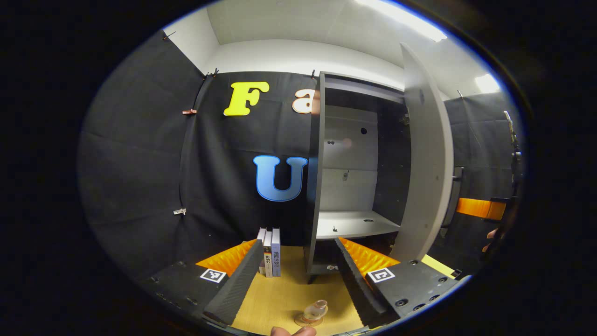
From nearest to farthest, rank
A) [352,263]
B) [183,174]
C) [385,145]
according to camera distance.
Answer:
[352,263], [385,145], [183,174]

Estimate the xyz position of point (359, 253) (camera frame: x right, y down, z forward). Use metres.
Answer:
(0.055, 0.084, 0.105)

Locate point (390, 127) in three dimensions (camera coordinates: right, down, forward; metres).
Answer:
(0.456, -0.236, 0.603)

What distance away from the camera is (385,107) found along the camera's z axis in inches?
22.85

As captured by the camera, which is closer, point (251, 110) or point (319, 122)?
point (319, 122)

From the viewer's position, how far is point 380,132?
2.301ft

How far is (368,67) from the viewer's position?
934mm

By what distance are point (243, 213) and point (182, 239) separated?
1.681 ft

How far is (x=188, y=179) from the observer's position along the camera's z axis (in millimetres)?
753

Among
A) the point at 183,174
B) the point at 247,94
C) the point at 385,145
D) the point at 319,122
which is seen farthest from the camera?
the point at 247,94

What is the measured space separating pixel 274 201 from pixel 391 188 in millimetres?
652

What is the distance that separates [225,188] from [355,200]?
75.7cm

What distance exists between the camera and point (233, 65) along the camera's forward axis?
2.675 ft

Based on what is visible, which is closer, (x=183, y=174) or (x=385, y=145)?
(x=385, y=145)

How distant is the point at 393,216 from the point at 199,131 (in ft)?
3.902

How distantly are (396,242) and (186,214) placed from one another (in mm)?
1172

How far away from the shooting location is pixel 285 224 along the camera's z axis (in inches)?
34.64

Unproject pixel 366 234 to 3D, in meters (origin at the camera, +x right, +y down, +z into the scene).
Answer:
(0.255, 0.271, 0.464)

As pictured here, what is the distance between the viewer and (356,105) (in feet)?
2.157

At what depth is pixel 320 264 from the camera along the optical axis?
50.2cm

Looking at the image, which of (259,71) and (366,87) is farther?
(259,71)

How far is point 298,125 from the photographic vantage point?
89.3cm

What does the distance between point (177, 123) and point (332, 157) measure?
93.1 cm
